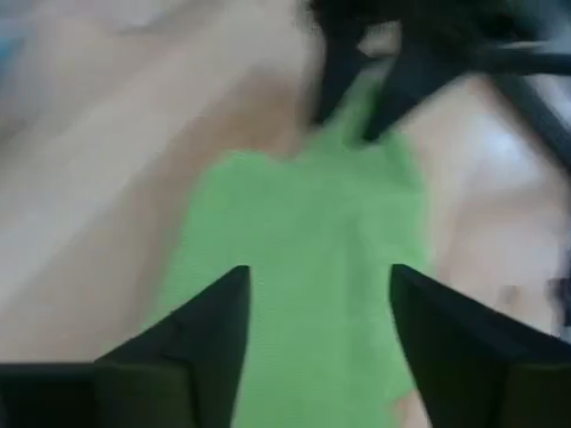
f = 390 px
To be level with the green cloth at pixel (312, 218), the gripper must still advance 0.175 m.
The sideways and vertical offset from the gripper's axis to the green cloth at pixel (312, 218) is 0.008 m to the right and 0.043 m down.
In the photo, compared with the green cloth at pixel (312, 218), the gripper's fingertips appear lower.
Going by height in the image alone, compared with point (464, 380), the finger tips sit higher.
